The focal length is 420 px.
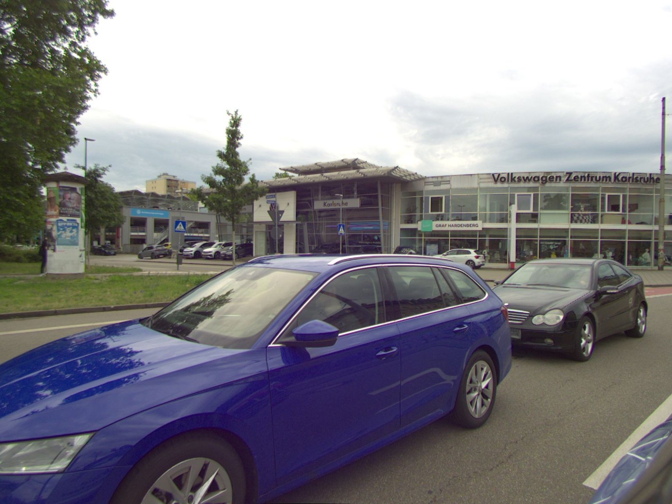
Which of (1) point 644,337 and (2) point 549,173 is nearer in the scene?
(1) point 644,337

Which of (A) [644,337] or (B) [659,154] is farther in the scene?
(B) [659,154]

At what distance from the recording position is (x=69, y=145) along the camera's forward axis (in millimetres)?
25155

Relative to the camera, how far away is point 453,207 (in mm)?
39319

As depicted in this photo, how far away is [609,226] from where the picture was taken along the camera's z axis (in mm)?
33153

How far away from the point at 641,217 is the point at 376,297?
39792 millimetres

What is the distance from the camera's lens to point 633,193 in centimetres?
3604

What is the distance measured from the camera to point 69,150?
25330 mm

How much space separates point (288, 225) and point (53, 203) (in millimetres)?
24578

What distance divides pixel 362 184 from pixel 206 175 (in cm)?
2516

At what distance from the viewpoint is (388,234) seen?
37779 millimetres

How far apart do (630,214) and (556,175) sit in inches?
243

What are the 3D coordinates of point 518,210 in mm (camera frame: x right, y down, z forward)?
(13154, -2888, 31262)

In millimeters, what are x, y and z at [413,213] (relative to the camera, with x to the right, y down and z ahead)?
(6585, -3242, 36565)

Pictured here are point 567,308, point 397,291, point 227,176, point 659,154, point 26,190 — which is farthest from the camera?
point 659,154

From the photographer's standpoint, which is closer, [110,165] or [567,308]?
[567,308]

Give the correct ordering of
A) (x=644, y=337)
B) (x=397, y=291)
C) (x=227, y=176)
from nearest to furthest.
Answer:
(x=397, y=291), (x=644, y=337), (x=227, y=176)

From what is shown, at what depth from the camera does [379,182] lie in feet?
117

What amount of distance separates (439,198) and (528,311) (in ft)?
116

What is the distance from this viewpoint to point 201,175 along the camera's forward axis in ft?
55.3

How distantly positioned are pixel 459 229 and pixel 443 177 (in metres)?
4.44

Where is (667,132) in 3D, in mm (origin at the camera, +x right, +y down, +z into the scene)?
(24308, -8485, 32499)

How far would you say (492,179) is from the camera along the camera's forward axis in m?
33.9
